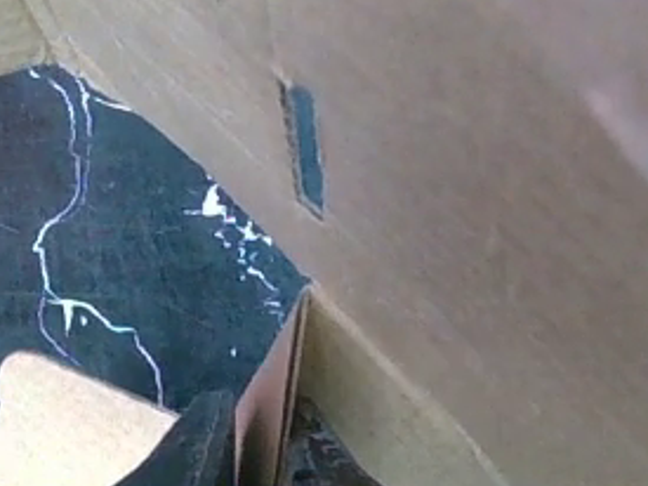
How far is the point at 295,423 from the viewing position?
13.0 centimetres

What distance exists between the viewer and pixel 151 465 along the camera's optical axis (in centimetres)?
10.6

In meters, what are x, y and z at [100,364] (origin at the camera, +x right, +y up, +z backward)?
(-0.064, -0.035, -0.257)

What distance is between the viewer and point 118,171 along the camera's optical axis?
10.69 inches

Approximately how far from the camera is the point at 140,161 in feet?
0.895

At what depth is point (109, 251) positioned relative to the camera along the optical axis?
26.6 centimetres

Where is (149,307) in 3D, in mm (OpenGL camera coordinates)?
(-50, -19, -262)

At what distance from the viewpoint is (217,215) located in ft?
0.885

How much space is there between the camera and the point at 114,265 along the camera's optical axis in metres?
0.265

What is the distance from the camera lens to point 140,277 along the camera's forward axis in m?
0.264

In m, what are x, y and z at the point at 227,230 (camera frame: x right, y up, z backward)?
(-0.029, 0.004, -0.269)

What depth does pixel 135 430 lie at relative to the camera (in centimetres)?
25.2
